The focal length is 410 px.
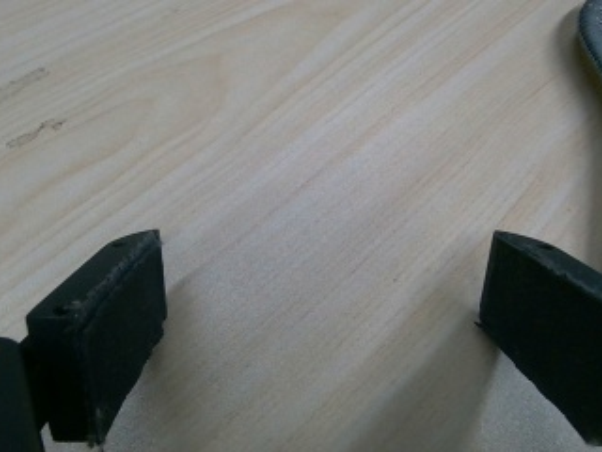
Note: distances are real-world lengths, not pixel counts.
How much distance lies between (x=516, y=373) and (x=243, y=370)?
0.215 ft

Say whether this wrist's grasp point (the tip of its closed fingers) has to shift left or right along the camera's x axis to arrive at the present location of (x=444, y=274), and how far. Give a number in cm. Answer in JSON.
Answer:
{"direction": "right", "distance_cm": 3.3}

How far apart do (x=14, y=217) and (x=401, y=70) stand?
0.135 m

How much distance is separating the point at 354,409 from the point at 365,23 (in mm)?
138

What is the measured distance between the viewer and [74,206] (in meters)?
0.118

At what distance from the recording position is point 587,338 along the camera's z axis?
0.066 m

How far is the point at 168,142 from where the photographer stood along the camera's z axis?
0.129 metres

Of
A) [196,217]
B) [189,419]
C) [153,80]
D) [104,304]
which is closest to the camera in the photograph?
[104,304]

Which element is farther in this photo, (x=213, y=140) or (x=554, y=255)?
(x=213, y=140)

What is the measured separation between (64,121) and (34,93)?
0.019 meters

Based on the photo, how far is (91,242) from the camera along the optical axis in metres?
0.113

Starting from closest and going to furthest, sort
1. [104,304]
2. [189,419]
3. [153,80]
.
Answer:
[104,304] < [189,419] < [153,80]

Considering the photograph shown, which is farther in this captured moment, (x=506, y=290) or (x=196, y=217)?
(x=196, y=217)

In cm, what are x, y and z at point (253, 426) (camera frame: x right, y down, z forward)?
(-1.1, 4.6, 9.3)

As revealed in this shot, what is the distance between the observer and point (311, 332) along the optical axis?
10.3cm

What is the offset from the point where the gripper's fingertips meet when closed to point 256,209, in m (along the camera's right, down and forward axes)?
(-0.019, -0.012, 0.005)

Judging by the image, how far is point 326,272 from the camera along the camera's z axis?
110 mm

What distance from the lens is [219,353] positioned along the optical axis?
100 mm

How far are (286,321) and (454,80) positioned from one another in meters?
0.104

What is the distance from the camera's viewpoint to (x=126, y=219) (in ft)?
0.381

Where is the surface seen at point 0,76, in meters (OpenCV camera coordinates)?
(-0.108, -0.054, 0.142)

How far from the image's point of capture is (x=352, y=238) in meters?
0.115

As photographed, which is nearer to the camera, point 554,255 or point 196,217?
point 554,255

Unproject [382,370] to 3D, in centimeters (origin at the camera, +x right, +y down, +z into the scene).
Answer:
(2.0, 3.5, 9.9)

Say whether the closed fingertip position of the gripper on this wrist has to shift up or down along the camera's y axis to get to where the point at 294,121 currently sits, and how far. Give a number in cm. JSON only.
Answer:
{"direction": "up", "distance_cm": 4.2}

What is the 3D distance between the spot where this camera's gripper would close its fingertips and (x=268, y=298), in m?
0.020

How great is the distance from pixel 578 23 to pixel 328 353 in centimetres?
14.8
